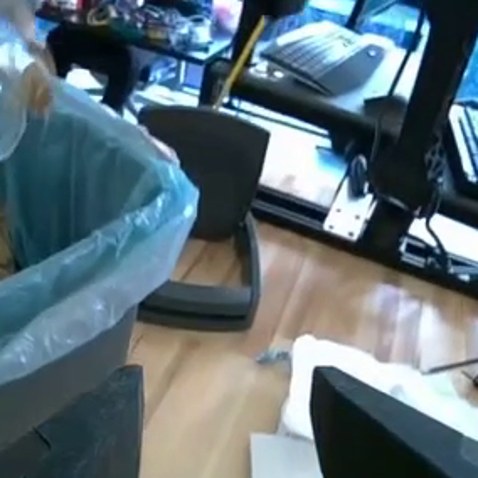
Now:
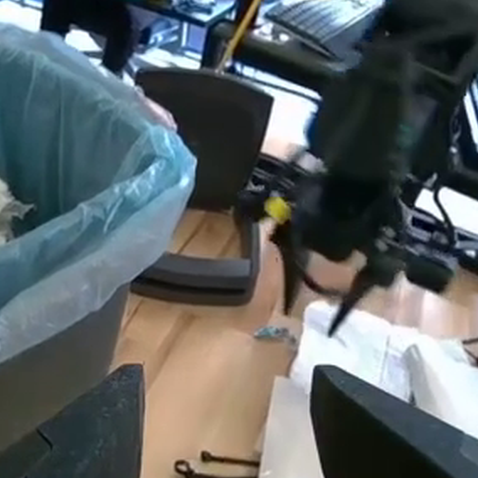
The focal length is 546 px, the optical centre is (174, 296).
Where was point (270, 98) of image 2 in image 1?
[266, 132]
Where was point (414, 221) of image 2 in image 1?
[408, 247]
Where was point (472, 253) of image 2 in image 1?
[465, 277]
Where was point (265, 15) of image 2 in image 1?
[260, 54]
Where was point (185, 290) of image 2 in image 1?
[188, 317]
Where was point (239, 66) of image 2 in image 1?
[236, 102]
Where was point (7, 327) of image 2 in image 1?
[32, 342]
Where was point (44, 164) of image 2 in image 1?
[56, 198]
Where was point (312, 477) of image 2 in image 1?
out of view
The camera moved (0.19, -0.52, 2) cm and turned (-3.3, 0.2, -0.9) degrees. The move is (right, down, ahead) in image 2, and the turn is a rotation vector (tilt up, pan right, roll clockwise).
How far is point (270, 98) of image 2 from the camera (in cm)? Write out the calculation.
In image 1: (266, 132)
Lens distortion: small
With the camera's turn undone = (266, 132) rotated by (3.3, -0.2, 0.9) degrees = (269, 99)
Disparity in x = 269 - 270 = -1 px, too small to triangulate
Depth by eye ≈ 60.1 cm
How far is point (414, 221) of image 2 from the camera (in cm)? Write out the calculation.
In image 1: (408, 247)
Lens distortion: small
With the camera's turn undone = (408, 247) rotated by (3.3, -0.2, 0.9) degrees = (408, 219)
Disparity in x = 408 - 414 = -6 px, too small to triangulate
Depth by eye ≈ 73.4 cm
